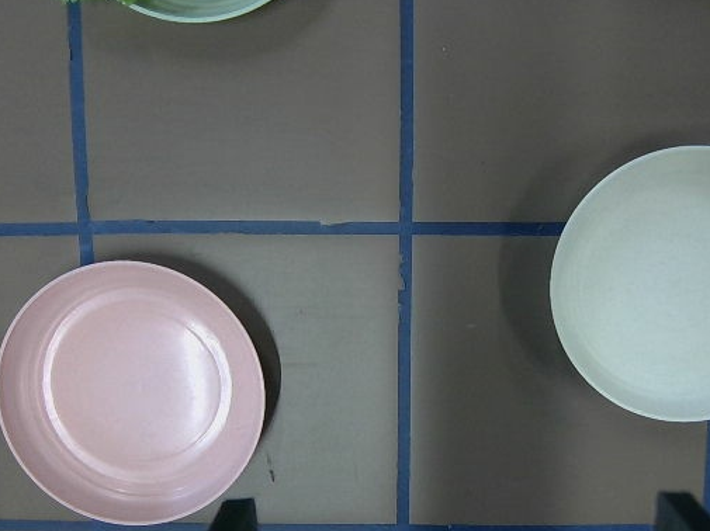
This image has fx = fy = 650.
**Pushing the cream-white plate at (689, 270) leftward: does that bring it nearer the image centre?**
yes

**For the quickest grab of the cream-white plate at (689, 270), should the gripper parked at the left or right edge of the picture be used?**
right

